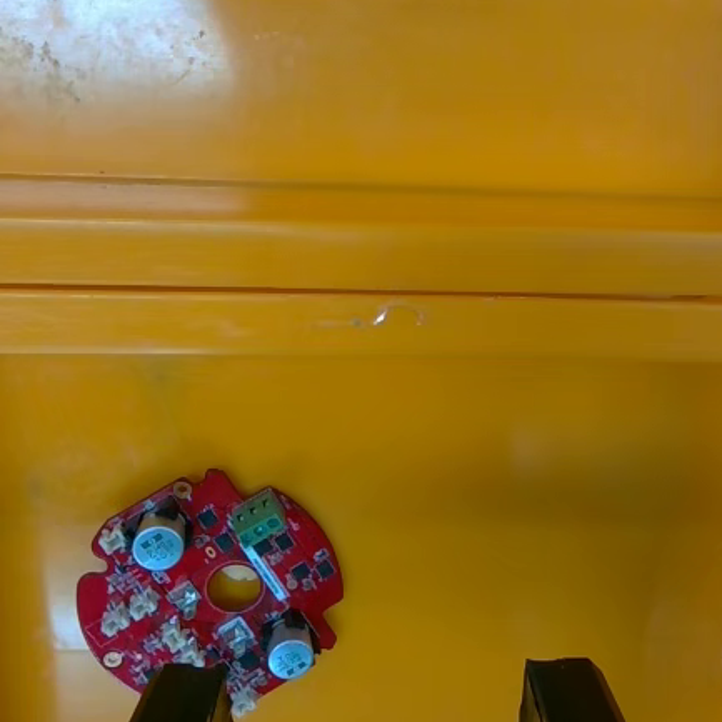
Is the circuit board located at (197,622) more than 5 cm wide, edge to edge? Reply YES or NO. YES
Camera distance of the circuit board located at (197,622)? ~23.5 cm
